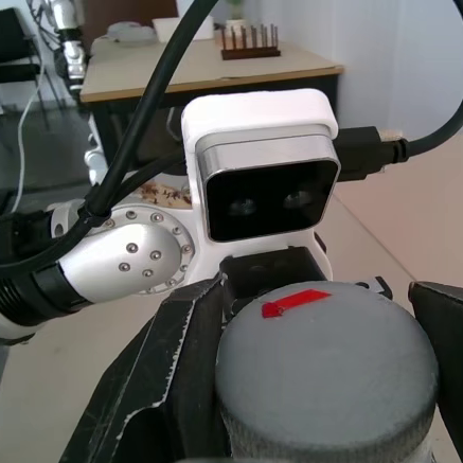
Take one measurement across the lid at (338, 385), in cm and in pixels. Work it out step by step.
Physical span ≈ 4.2 cm
Edges: (216, 377), (436, 392)
Span in the image = √((436 - 216)² + (392 - 377)²) = 221 px
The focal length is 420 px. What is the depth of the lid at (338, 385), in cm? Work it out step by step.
Distance = focal length × physical span / span in the image = 420 × 4.2 / 221 = 8.0 cm
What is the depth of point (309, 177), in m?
0.125
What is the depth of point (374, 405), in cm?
7.3
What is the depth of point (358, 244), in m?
0.487
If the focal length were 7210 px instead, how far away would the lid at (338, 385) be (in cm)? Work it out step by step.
Distance = focal length × physical span / span in the image = 7210 × 4.2 / 221 = 137.0 cm
